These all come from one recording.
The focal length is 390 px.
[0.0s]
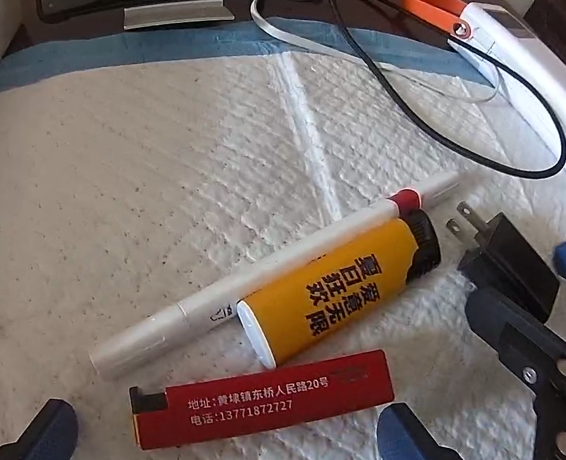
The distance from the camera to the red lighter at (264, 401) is 10.0 cm.
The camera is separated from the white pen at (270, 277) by 12.0 cm.
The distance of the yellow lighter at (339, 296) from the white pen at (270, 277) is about 2.2 cm.
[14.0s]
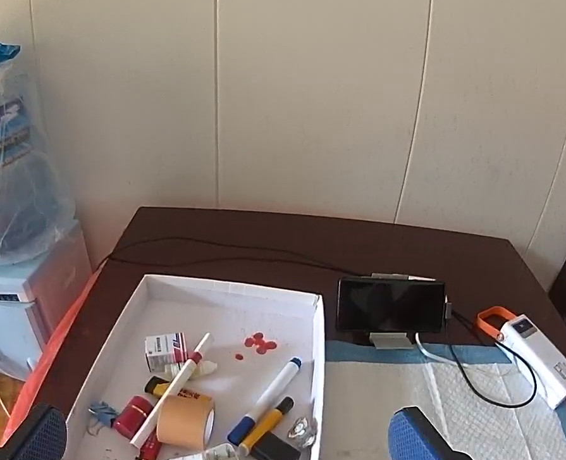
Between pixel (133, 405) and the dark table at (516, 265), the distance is 76.6 cm.
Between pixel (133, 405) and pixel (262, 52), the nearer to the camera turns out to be pixel (133, 405).
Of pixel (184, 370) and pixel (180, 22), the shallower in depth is pixel (184, 370).
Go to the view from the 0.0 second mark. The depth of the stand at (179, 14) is 18.2 cm.
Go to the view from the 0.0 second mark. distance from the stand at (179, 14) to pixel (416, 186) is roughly 14.6 cm
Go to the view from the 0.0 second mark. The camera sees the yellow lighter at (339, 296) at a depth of 11.8 cm.
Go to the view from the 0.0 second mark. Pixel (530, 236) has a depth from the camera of 17.2 cm.
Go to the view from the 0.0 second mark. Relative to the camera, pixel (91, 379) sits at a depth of 10.3 cm.
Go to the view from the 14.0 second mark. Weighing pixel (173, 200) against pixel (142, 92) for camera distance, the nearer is pixel (142, 92).
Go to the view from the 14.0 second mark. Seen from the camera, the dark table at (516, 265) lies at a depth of 72.5 cm.
